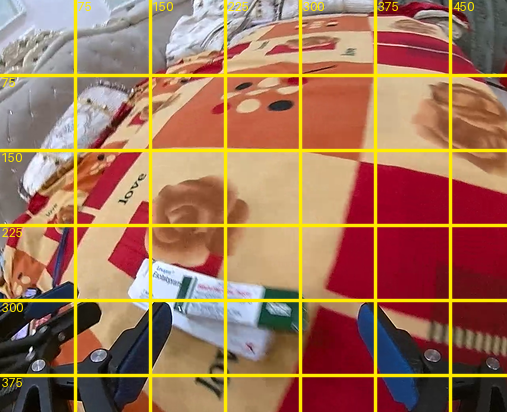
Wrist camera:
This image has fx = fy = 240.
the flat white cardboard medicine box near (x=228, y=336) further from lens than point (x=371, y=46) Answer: no
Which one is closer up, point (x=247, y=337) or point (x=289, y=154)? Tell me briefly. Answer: point (x=247, y=337)
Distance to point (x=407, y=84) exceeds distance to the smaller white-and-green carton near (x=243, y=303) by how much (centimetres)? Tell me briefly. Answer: Roughly 13.9 cm farther from the camera.
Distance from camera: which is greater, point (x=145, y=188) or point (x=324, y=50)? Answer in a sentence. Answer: I'd go with point (x=324, y=50).
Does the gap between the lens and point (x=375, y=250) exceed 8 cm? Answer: yes
